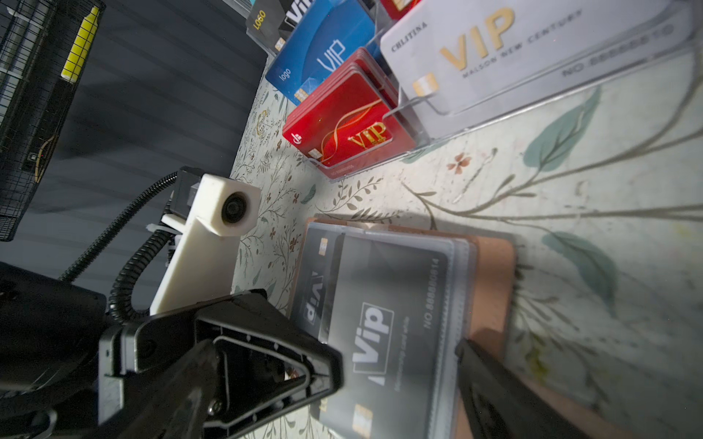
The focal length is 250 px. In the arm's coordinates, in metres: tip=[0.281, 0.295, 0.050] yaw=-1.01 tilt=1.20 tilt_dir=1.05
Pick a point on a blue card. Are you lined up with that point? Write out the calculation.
Blue card: at (335, 28)
Going straight down, the gripper lands at: (387, 354)
Offset right in the picture ≈ 0.026 m (measured parallel to the ground, though from here the point appears left of the landing spot)
Offset up in the picture ≈ 0.150 m
Picture right, in the arm's axes = (cos(yaw), sin(yaw)) = (cos(-1.01), sin(-1.01)) = (0.532, -0.847)
Picture up, in the arm's axes = (-sin(yaw), cos(yaw)) = (0.847, 0.532)
Move = offset right × picture right + offset up × picture up = 0.026 × (0.532, -0.847) + 0.150 × (0.847, 0.532) = (0.141, 0.058) m
Goal = tip + move = (0.281, 0.295) + (0.141, 0.058) = (0.422, 0.353) m
Length of the move = √(0.141² + 0.058²) = 0.152 m
Lined up (within 0.02 m)? 0.152 ≥ 0.02, so no
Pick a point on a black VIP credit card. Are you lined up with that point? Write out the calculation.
Black VIP credit card: at (391, 279)
Going straight down, the gripper lands at: (387, 354)
Offset right in the picture ≈ 0.008 m
Offset up in the picture ≈ 0.030 m
Picture right, in the arm's axes = (cos(yaw), sin(yaw)) = (cos(-1.01), sin(-1.01)) = (0.532, -0.847)
Picture up, in the arm's axes = (-sin(yaw), cos(yaw)) = (0.847, 0.532)
Move = offset right × picture right + offset up × picture up = 0.008 × (0.532, -0.847) + 0.030 × (0.847, 0.532) = (0.030, 0.009) m
Goal = tip + move = (0.281, 0.295) + (0.030, 0.009) = (0.311, 0.304) m
Length of the move = √(0.030² + 0.009²) = 0.031 m
Lined up (within 0.02 m)? 0.031 ≥ 0.02, so no
